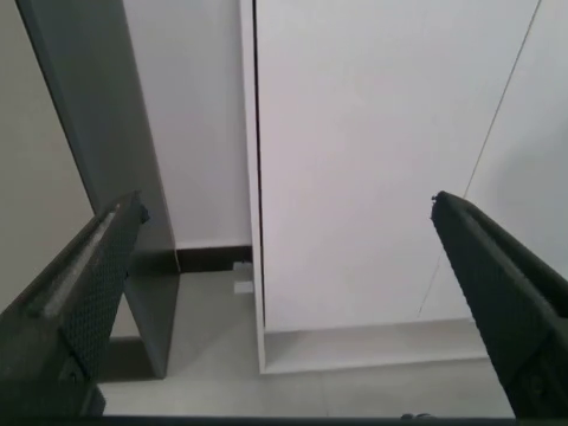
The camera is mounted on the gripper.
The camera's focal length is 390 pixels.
**I need to know which of point (437, 19) and point (421, 295) is farther from the camera.
Options: point (421, 295) | point (437, 19)**
point (421, 295)

**I need to know which of point (288, 362) and point (43, 136) is farther from the camera.
Options: point (43, 136) | point (288, 362)**
point (288, 362)

**I need to know which of point (400, 316) and point (25, 99) is farther from the camera.
Options: point (400, 316) | point (25, 99)**
point (400, 316)

**What's the z-distance of point (425, 136) from the camera?
Options: 42.5 centimetres | 23.0 centimetres**
42.5 centimetres

